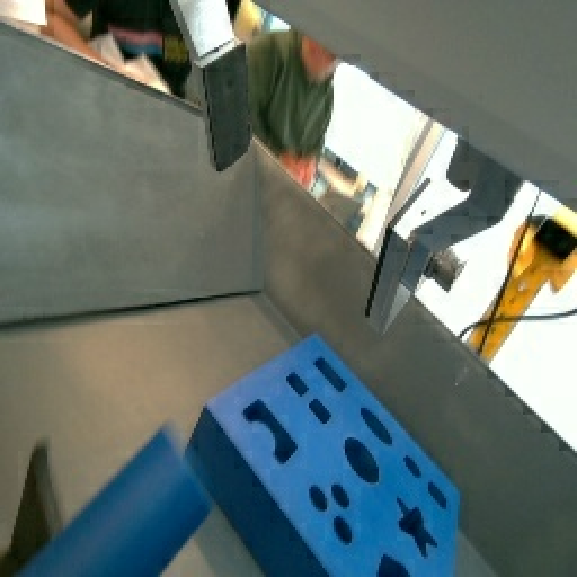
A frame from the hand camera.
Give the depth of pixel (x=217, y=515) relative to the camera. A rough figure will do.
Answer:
0.29 m
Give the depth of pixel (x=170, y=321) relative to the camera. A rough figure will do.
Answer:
0.43 m
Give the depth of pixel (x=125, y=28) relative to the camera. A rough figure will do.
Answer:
1.11 m
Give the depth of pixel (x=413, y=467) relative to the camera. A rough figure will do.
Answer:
0.41 m
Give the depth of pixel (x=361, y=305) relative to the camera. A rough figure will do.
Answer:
0.53 m
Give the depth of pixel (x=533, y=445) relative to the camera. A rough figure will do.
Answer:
0.43 m
